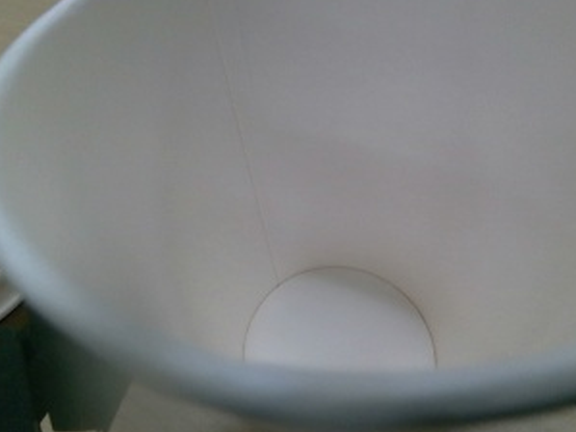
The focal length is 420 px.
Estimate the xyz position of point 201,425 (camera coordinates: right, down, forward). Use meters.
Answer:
(-0.026, 0.062, 0.124)

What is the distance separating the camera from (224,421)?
4.92 inches

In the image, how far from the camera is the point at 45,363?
6.6 centimetres

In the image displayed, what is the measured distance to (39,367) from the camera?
6.6cm

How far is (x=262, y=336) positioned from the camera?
13.8 cm

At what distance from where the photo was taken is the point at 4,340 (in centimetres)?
6.5

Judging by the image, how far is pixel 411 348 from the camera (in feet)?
0.42

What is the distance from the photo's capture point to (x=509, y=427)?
4.64 inches

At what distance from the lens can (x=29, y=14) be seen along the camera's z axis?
31.9 cm
